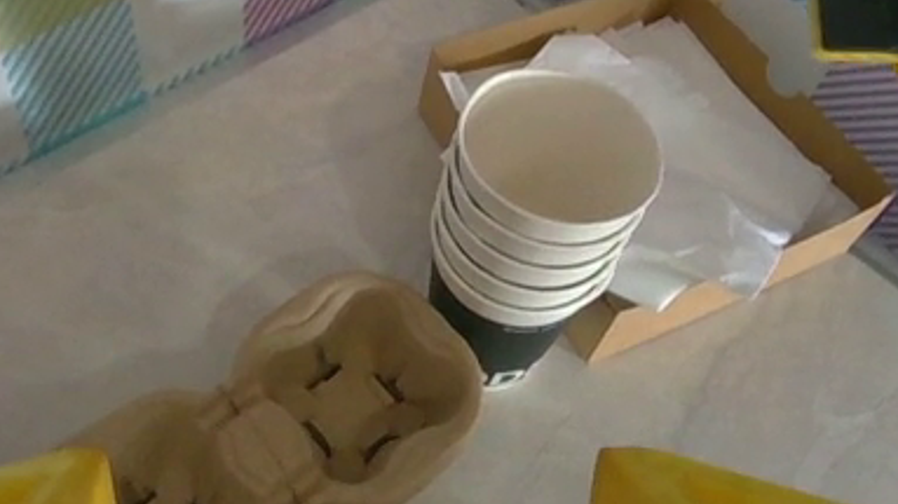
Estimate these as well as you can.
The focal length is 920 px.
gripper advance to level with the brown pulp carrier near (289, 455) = 23.8cm
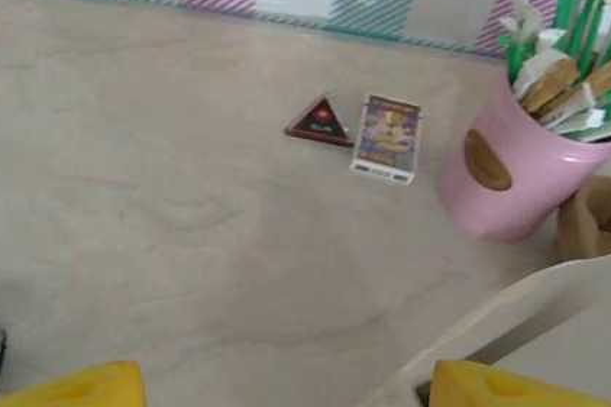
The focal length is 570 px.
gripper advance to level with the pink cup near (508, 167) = 33.2cm
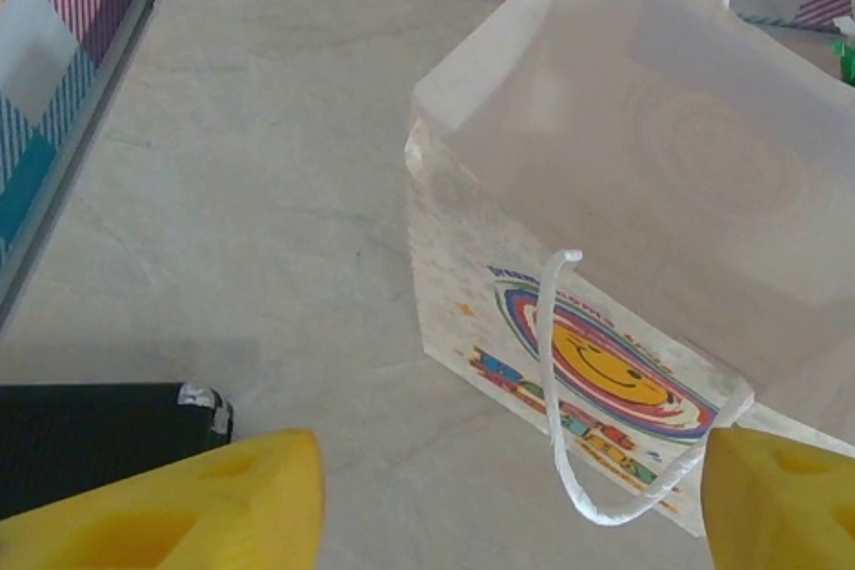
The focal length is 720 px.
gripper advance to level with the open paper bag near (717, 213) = 27.2cm
